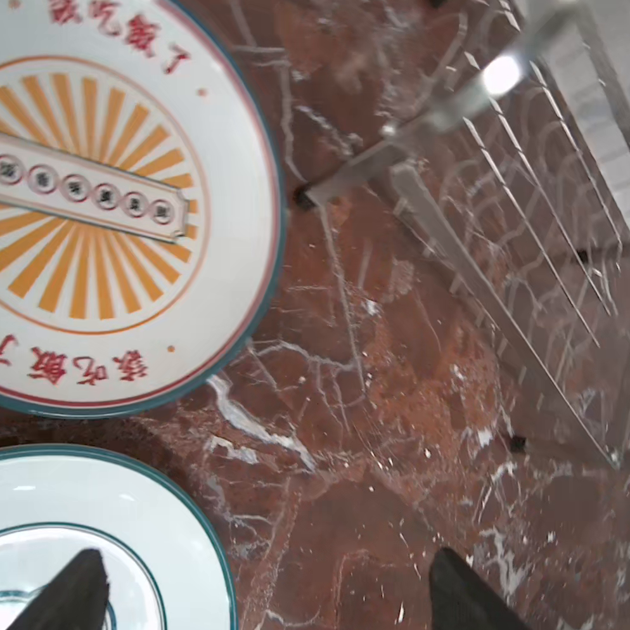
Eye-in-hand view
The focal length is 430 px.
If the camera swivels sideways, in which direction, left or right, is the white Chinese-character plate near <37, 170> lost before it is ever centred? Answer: right
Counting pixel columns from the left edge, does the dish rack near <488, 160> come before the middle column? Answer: no
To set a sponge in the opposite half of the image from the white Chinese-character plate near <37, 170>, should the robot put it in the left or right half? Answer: right
